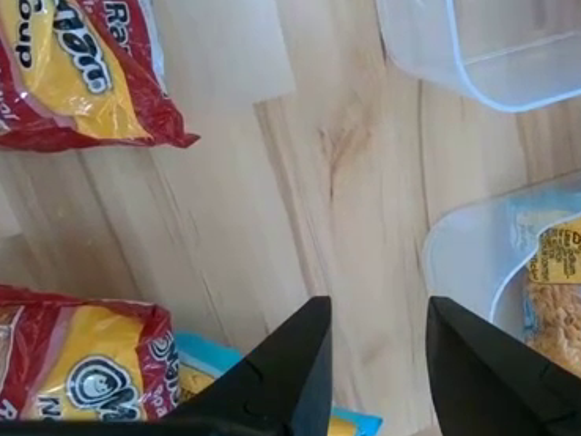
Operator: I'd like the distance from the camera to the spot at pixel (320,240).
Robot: 26.5 centimetres
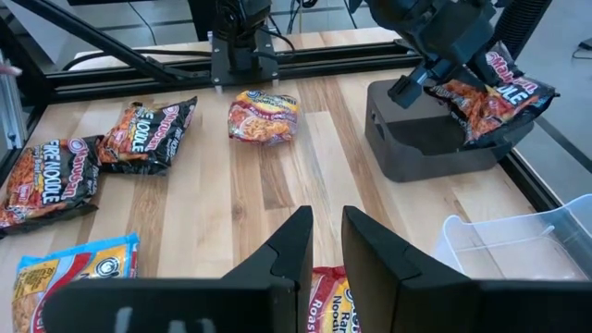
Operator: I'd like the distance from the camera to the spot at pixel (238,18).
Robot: 48.0 centimetres
